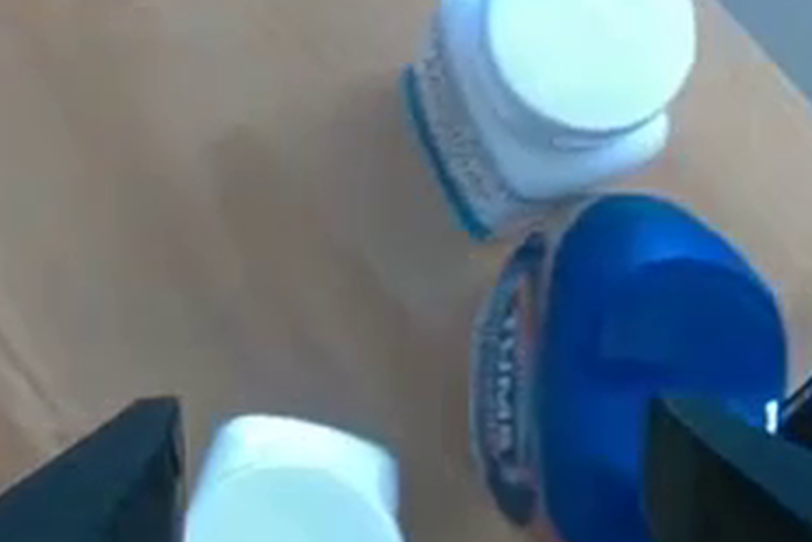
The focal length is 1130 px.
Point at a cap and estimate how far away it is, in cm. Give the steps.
Pixel: (593, 15)
Edges: (488, 31), (694, 31)
Span in the image = 694 − 488 = 206 px
Real span ≈ 3.9 cm
Depth = focal length × real span / span in the image = 1130 × 3.9 / 206 = 21.4 cm
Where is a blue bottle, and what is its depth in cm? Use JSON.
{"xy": [631, 316], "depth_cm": 19.1}
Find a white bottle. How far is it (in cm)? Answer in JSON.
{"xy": [547, 75], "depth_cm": 20.3}
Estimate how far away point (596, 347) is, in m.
0.192
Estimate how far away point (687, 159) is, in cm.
29.0
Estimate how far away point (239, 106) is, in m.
0.284
